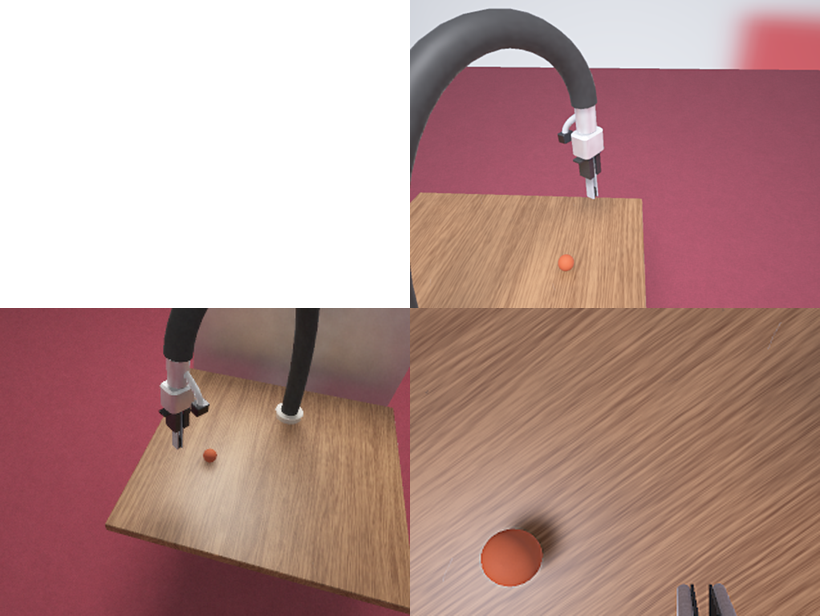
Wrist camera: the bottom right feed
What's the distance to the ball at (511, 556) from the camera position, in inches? 10.3 in
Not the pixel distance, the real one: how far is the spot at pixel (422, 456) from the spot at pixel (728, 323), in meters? 0.242 m
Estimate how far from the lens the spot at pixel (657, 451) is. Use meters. 0.287 m
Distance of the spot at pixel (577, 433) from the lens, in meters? 0.293 m
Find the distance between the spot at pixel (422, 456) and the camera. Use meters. 0.308 m
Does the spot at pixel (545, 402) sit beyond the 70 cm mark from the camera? No
